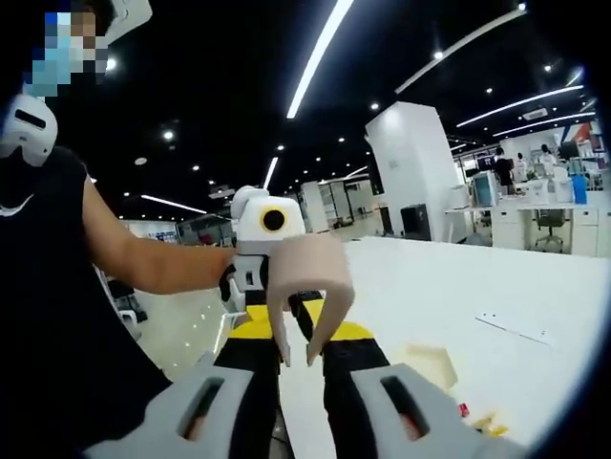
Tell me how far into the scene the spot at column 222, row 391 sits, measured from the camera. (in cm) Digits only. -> 4.6
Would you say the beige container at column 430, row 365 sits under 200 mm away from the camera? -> nope
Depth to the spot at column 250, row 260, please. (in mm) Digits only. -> 225
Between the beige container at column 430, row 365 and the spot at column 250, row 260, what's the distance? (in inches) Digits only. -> 18.0
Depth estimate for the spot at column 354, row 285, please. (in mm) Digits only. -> 968
